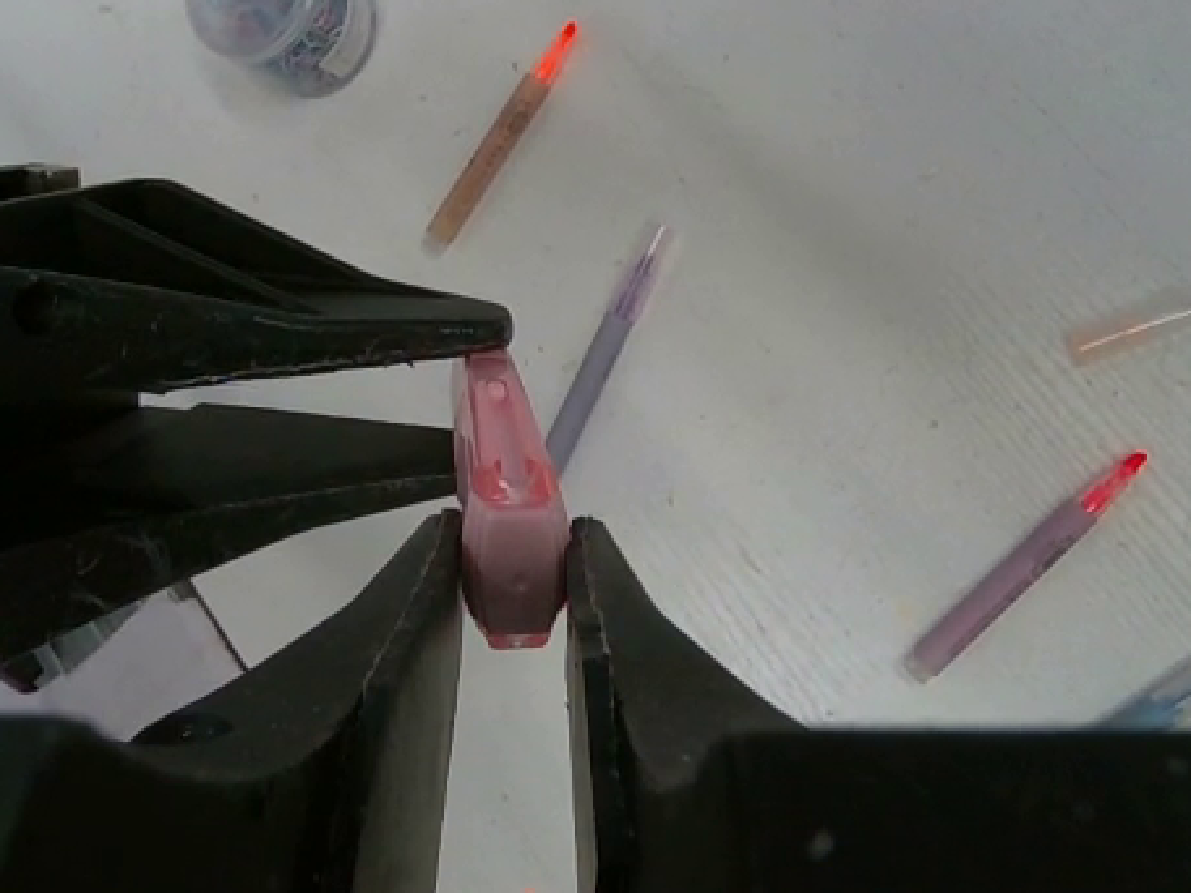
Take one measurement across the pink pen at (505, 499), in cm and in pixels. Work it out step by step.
True size: about 1.3 cm
Endpoints: (461, 502), (560, 496)
Size in pixels = sqrt((560 - 461)^2 + (502 - 496)^2) = 99 px
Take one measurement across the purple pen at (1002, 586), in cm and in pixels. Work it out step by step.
True size: about 10.7 cm
Endpoints: (911, 674), (1141, 453)
Size in pixels = sqrt((1141 - 911)^2 + (674 - 453)^2) = 319 px
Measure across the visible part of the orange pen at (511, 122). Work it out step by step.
True size: about 10.6 cm
Endpoints: (433, 244), (576, 23)
Size in pixels = sqrt((576 - 433)^2 + (244 - 23)^2) = 263 px
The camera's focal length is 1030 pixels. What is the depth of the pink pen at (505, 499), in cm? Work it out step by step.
Depth = focal length * true size / size in pixels = 1030 * 1.3 / 99 = 13.5 cm
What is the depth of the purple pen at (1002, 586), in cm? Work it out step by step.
Depth = focal length * true size / size in pixels = 1030 * 10.7 / 319 = 34.5 cm
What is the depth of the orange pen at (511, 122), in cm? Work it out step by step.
Depth = focal length * true size / size in pixels = 1030 * 10.6 / 263 = 41.5 cm
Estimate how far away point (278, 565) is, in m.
0.457
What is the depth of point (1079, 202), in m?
0.346
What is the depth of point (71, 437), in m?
0.190
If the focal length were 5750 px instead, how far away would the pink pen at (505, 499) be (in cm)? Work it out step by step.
Depth = focal length * true size / size in pixels = 5750 * 1.3 / 99 = 75.5 cm
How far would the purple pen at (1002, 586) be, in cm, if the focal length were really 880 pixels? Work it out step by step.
Depth = focal length * true size / size in pixels = 880 * 10.7 / 319 = 29.5 cm
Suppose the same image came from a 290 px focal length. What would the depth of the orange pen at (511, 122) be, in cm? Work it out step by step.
Depth = focal length * true size / size in pixels = 290 * 10.6 / 263 = 11.7 cm
